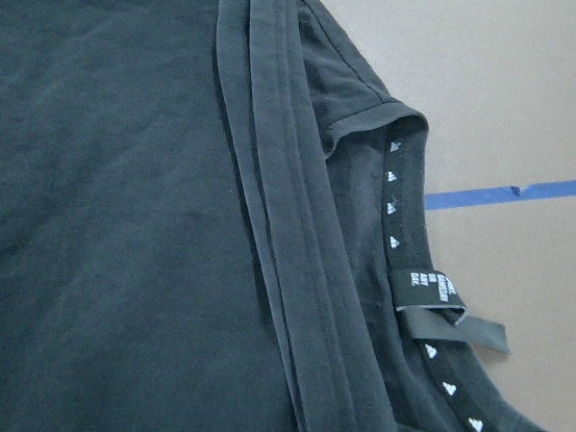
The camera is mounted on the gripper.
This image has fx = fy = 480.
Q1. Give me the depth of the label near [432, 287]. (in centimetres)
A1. 22.0 centimetres.

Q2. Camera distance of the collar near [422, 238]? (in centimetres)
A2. 23.0 centimetres.

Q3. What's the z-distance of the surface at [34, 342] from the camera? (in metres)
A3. 0.191 metres.

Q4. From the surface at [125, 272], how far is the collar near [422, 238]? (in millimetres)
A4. 137 millimetres.

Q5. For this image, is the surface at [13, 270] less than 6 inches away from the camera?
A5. No.

